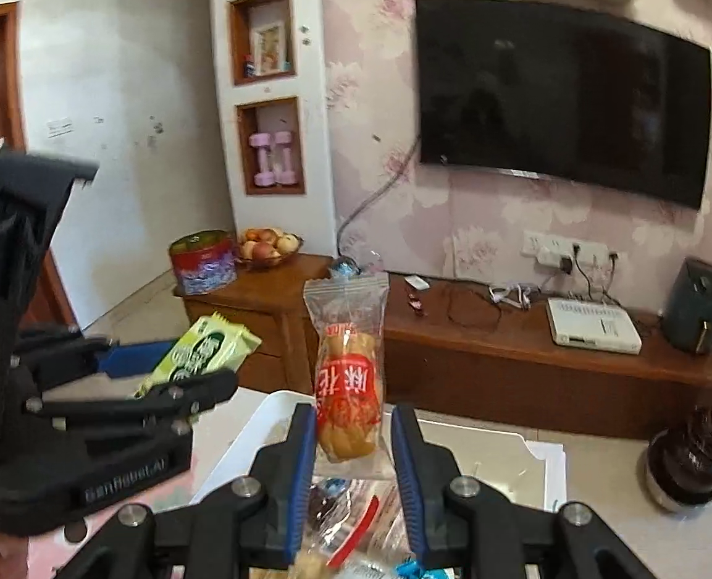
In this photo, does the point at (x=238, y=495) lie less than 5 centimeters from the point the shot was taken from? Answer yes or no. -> no
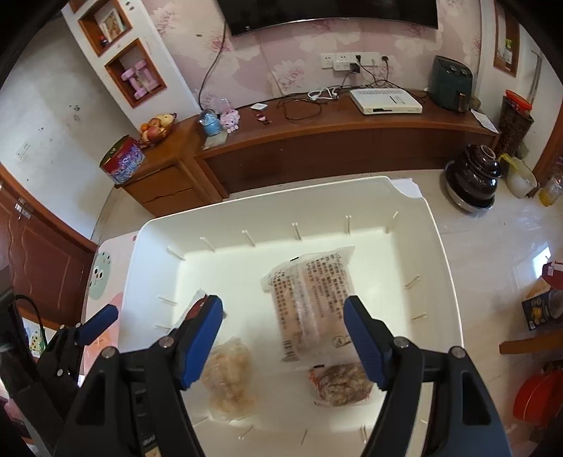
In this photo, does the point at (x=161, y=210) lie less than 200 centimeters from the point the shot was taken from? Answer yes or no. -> yes
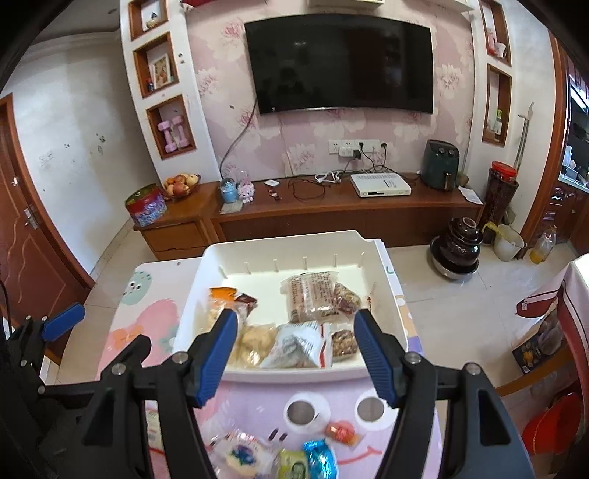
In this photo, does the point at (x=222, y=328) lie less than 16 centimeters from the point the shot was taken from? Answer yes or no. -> yes
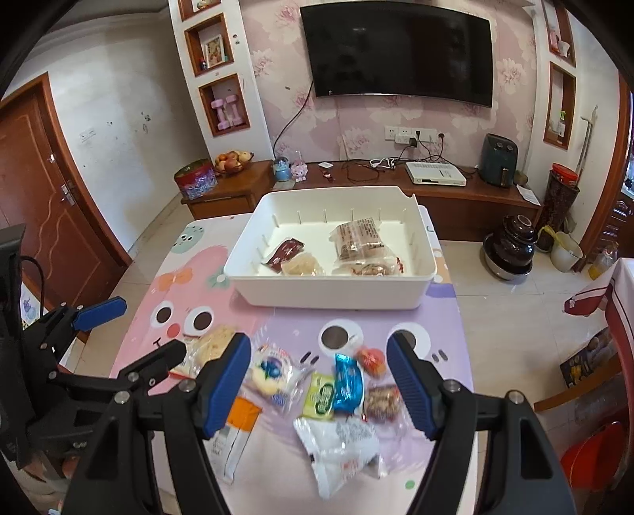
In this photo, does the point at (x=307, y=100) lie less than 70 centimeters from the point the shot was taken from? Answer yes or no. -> no
